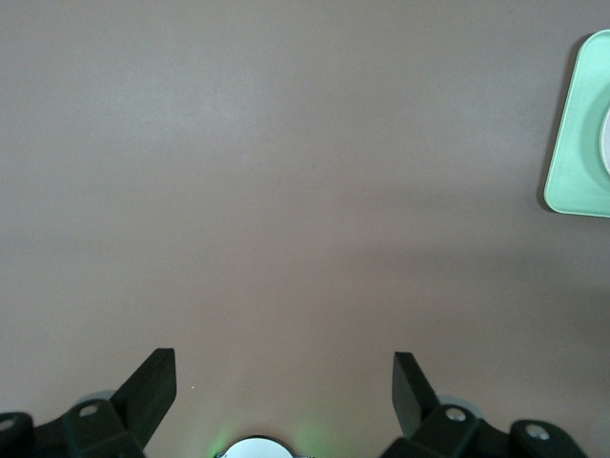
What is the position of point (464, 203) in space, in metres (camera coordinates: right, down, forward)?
(0.251, -0.047, 0.590)

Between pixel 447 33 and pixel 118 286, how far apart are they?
0.661 meters

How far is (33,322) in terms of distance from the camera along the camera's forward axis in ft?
2.123

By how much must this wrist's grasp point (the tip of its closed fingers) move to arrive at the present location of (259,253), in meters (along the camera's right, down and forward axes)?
(-0.070, -0.029, 0.448)

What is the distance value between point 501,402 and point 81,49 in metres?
0.907

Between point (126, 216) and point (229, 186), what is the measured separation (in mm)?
179

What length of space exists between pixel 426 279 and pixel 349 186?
0.664 feet

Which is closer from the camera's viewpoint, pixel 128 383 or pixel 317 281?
pixel 128 383

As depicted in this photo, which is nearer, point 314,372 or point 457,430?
point 457,430

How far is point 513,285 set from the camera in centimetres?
61.6

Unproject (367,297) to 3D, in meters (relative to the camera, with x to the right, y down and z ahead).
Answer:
(0.100, 0.108, 0.624)

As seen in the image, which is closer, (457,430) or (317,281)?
(457,430)

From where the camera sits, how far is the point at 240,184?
1.935 ft

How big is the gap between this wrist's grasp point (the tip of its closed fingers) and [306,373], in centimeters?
52.6

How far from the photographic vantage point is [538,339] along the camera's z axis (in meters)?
0.633

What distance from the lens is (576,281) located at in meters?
0.612

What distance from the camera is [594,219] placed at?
59.2 cm

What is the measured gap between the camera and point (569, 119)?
557mm

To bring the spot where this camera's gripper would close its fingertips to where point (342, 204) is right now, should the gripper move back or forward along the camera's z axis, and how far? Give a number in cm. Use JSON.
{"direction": "forward", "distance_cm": 42.9}

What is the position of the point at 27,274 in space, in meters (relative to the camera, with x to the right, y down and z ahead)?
(-0.482, 0.071, 0.628)

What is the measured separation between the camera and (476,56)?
54.4 centimetres

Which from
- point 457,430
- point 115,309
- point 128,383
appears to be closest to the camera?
point 457,430

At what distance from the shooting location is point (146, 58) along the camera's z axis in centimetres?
55.2

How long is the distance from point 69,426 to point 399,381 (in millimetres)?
107

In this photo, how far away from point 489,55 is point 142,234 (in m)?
0.608

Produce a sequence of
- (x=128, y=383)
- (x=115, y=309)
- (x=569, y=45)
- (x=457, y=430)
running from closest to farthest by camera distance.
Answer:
(x=457, y=430) < (x=128, y=383) < (x=569, y=45) < (x=115, y=309)

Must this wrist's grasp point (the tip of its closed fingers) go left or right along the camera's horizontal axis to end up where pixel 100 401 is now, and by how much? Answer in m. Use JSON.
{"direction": "left", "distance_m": 0.052}
